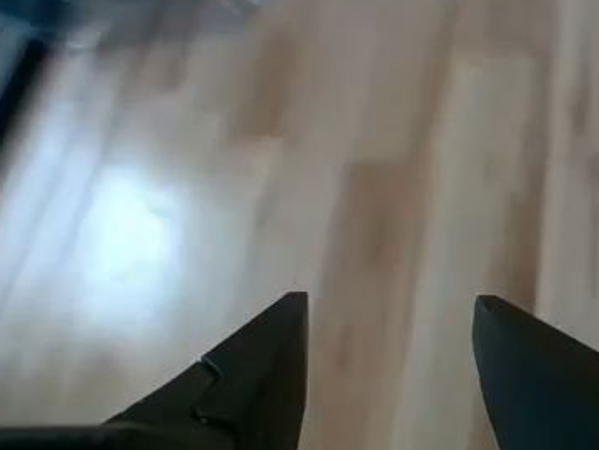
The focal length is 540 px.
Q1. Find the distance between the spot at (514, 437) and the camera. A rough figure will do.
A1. Close to 3 inches.

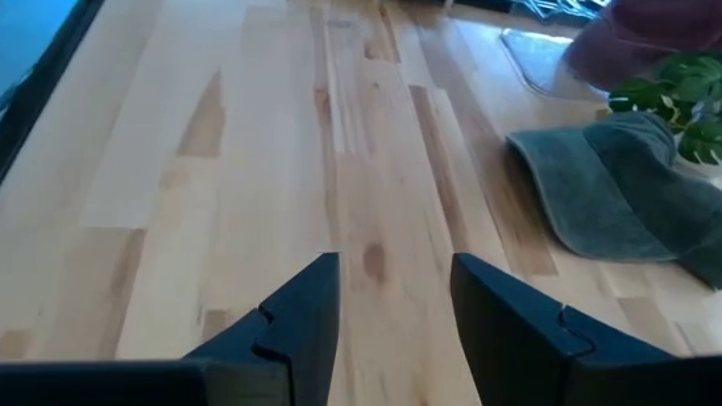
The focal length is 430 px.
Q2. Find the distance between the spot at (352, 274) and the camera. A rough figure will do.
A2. Close to 12 inches.

